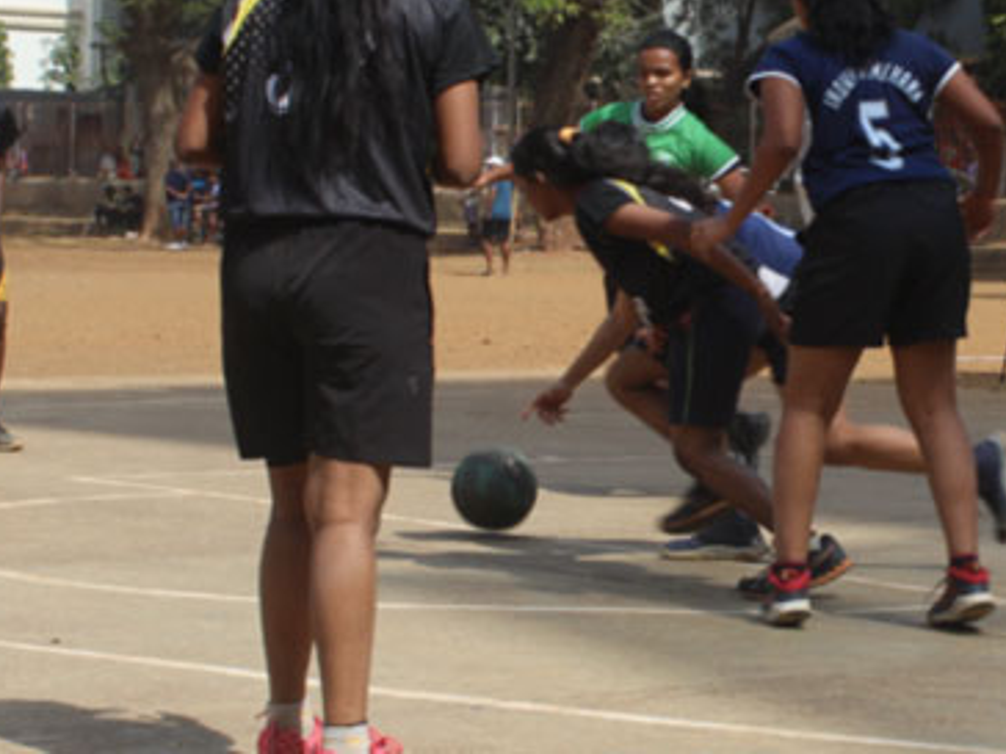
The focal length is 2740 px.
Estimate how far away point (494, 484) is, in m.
9.02
